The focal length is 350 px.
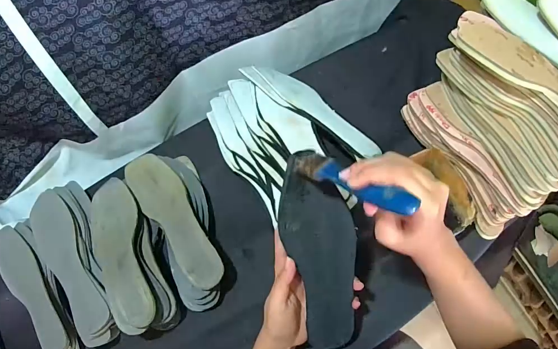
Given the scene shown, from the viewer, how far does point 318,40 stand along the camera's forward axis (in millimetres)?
855

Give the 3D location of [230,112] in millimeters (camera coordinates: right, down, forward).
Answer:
(-77, -99, 541)

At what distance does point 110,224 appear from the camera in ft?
1.547

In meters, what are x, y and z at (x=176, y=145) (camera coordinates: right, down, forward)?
(-0.178, -0.048, 0.577)

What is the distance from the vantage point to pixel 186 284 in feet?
1.451

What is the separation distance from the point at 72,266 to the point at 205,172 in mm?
269

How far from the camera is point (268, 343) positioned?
0.352 meters

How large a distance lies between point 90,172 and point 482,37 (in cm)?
82.3

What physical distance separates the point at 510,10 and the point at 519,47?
76 mm

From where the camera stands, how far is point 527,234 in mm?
679

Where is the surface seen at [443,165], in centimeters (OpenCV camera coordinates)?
(23.7, -1.0, 46.0)

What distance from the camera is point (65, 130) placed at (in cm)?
61.2

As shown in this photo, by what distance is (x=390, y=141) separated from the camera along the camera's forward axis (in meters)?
0.573

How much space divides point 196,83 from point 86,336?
0.585 meters

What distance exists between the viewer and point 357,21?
0.870m

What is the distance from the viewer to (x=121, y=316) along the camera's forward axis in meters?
0.395
